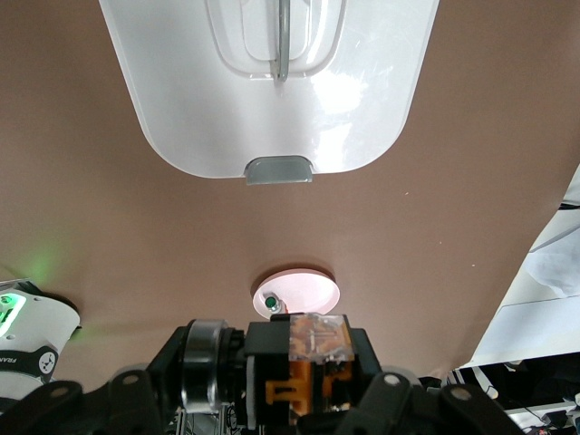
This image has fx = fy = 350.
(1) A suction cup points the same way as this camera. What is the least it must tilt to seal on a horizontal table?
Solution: 44 degrees
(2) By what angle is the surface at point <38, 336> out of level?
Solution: 82 degrees
